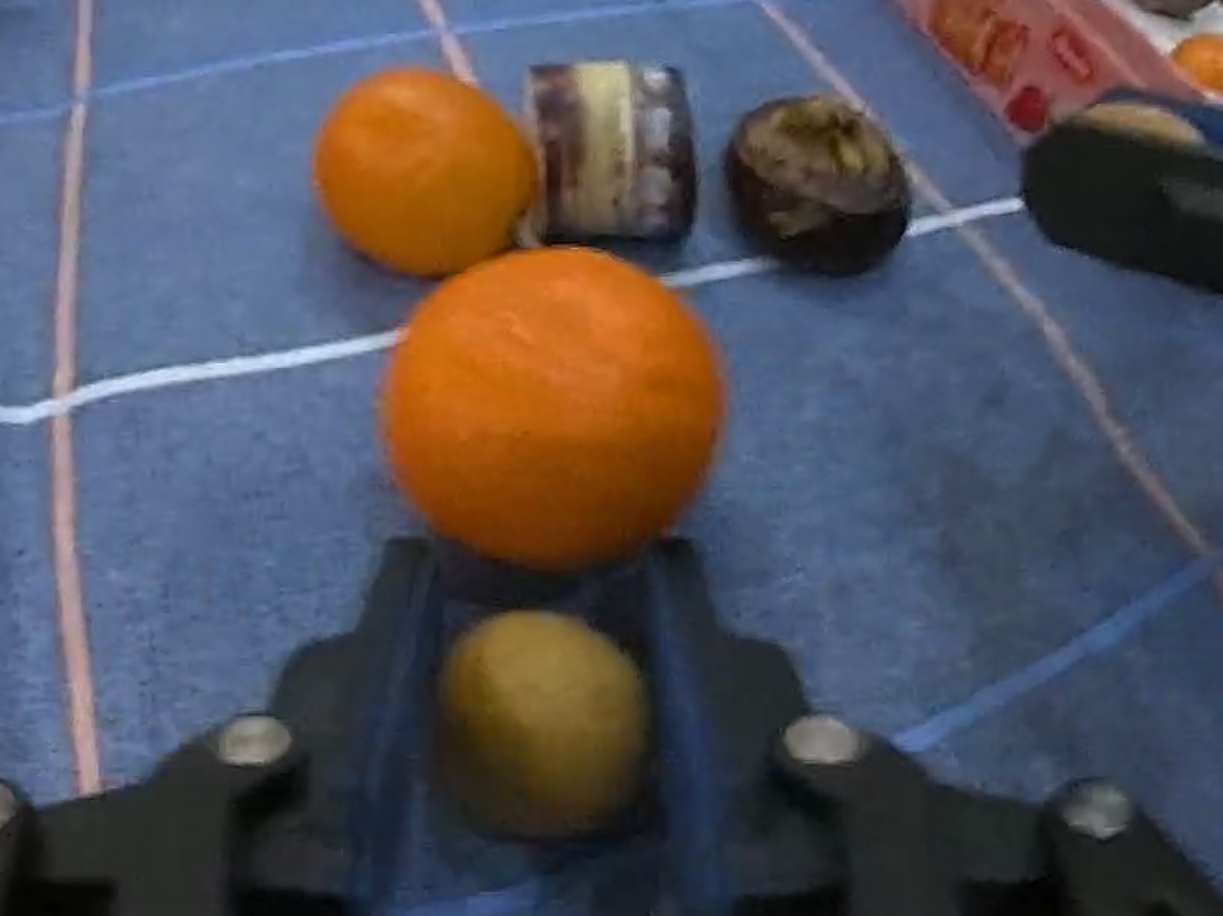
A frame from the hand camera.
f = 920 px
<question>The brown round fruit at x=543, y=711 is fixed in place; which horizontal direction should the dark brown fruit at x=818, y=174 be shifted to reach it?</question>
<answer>left</answer>
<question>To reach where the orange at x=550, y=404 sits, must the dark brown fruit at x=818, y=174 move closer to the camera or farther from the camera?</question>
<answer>closer</answer>
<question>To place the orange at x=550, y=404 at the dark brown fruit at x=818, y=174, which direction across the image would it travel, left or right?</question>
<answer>right</answer>
